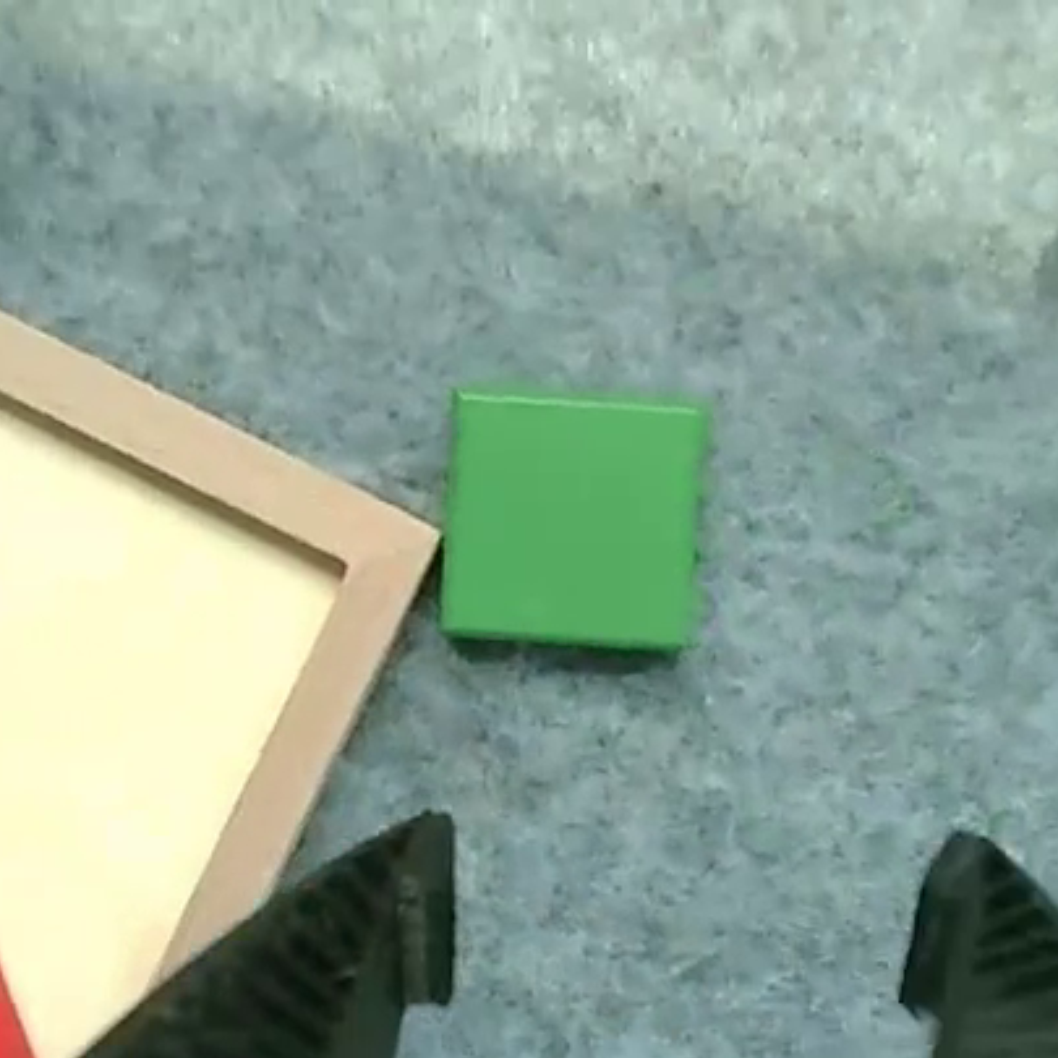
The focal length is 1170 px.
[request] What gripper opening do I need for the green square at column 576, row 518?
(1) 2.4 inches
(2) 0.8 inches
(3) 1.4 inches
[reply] 3
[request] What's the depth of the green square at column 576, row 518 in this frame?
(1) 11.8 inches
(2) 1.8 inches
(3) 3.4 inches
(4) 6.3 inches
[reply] 4
